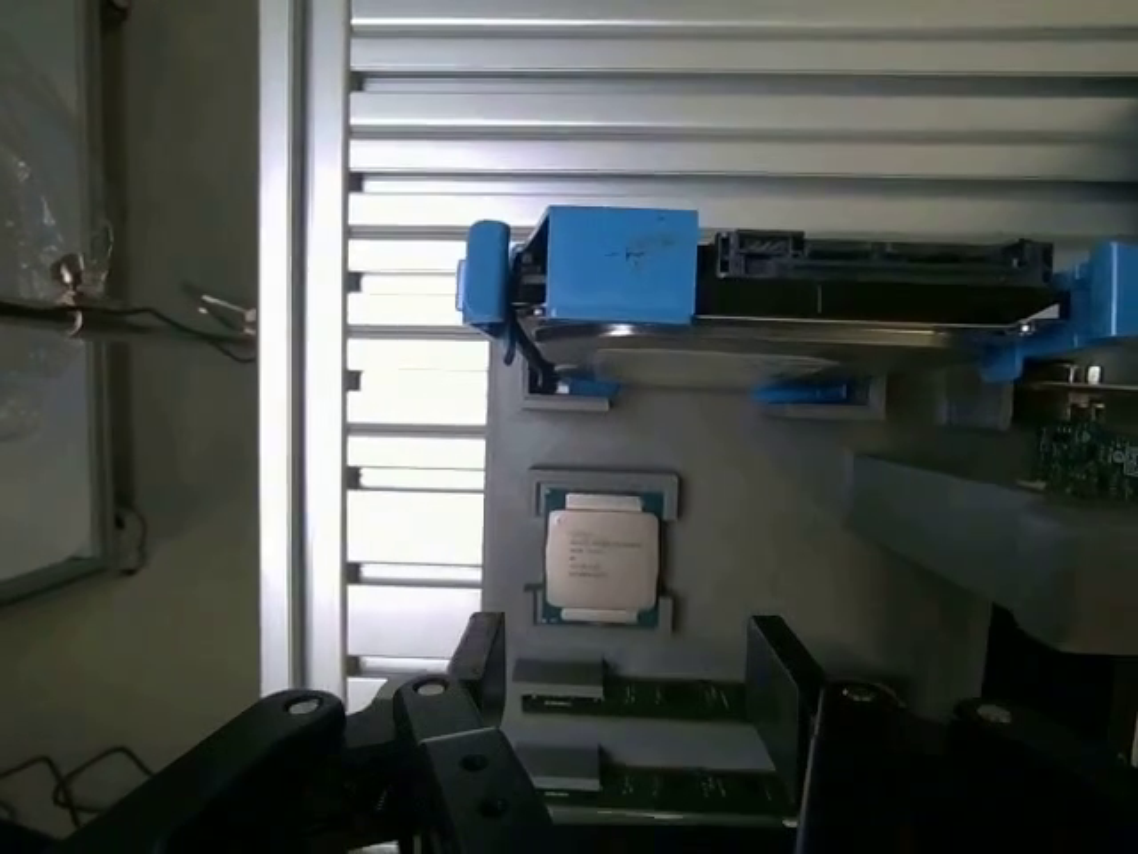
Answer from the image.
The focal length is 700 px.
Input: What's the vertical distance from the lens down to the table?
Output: The camera is at 28.0 cm.
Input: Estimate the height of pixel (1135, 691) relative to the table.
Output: It's 7.2 cm up.
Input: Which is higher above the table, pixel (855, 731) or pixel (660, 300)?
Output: It's pixel (855, 731).
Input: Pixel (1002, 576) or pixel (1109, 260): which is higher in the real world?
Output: Pixel (1109, 260) is higher.
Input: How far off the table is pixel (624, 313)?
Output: Its height is 15.9 cm.
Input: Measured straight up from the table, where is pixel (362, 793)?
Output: Its height is 18.8 cm.
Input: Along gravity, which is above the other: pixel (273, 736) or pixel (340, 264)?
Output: It's pixel (273, 736).
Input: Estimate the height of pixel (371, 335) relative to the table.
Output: It's 0.0 cm up.
